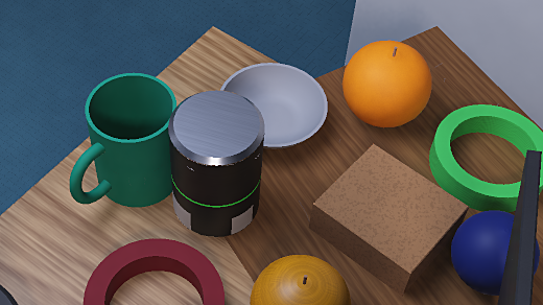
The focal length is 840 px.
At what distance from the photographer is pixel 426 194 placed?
69.4cm

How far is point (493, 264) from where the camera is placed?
0.639 meters

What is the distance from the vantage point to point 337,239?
0.692 metres

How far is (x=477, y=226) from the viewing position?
0.653 m

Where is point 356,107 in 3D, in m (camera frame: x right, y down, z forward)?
(0.076, -0.041, 0.752)

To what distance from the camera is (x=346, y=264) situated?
0.694 meters

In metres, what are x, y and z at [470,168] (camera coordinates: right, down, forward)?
(0.178, 0.015, 0.761)

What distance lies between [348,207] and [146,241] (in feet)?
0.542

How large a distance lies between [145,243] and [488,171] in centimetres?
31.4

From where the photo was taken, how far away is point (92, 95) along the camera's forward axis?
0.670 m

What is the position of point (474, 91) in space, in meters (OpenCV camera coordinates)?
(0.196, -0.059, 0.818)

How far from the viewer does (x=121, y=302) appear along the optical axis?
0.661 m

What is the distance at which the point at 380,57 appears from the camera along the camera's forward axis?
2.422 feet

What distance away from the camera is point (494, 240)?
64.0 cm
